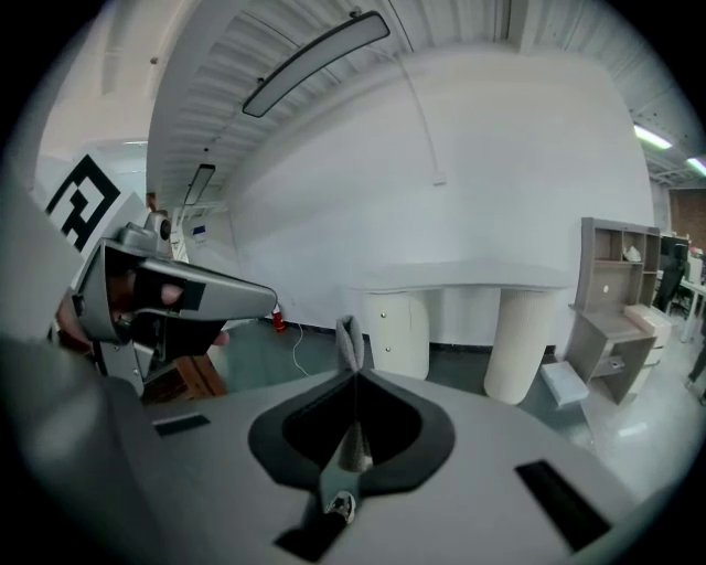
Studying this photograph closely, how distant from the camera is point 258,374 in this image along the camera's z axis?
1.34 meters

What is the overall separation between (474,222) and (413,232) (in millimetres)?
438

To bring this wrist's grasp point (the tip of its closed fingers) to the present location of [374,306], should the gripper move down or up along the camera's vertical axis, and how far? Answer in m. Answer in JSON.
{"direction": "down", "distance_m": 0.055}

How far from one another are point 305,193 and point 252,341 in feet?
6.53

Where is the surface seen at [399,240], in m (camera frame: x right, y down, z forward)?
(0.337, -0.358, 1.225)

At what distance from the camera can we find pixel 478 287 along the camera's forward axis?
59.5 centimetres

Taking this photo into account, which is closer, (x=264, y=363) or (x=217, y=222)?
(x=264, y=363)

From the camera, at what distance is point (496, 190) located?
0.80m

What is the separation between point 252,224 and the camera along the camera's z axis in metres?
2.10

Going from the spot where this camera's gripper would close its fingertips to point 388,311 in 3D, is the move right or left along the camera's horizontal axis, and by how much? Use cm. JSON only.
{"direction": "right", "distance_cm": 18.0}

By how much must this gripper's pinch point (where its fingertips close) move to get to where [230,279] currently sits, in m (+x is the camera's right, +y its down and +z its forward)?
(-0.090, -0.058, 0.004)

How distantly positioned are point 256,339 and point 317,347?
39.88 inches

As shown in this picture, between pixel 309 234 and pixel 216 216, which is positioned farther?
pixel 216 216

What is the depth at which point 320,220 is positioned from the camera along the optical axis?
151.7 centimetres

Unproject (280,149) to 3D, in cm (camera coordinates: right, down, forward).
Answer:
(-87.2, -159.1, 150.5)

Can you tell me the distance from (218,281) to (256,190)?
2.53 m

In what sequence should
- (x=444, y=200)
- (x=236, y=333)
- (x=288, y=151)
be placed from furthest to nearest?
(x=236, y=333) → (x=288, y=151) → (x=444, y=200)

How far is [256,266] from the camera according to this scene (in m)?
2.31

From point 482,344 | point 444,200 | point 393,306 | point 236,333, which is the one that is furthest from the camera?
point 236,333

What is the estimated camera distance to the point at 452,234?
1029mm

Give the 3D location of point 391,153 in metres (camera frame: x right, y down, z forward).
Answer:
(0.266, -1.005, 1.047)

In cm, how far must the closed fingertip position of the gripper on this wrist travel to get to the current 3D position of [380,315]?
80.2

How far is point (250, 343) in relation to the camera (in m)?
1.95

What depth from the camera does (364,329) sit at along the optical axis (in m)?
1.63

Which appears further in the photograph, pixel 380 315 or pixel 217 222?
pixel 217 222

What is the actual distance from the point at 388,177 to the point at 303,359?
178.4cm

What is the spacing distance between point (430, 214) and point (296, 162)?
1465 millimetres
